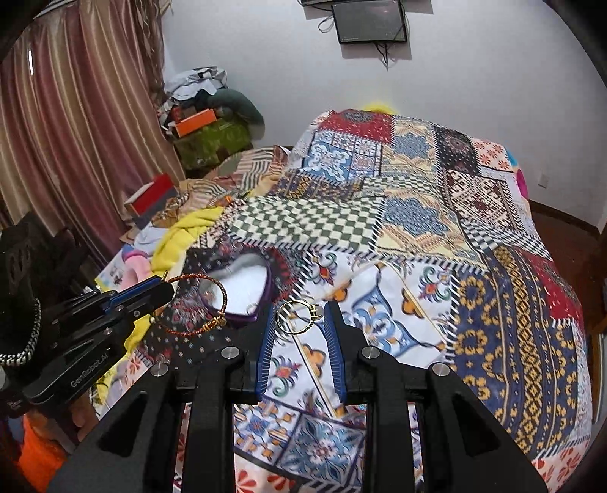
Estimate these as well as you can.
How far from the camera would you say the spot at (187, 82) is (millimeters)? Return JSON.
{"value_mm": 1206}

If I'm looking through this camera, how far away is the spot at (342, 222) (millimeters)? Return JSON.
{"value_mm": 345}

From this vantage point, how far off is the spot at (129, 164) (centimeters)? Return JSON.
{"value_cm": 134.9}

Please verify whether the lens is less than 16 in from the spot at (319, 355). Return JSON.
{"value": true}

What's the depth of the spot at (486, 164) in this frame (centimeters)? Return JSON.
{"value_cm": 49.1}

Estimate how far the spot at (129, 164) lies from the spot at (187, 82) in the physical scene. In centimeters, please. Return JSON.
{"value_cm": 73.3}

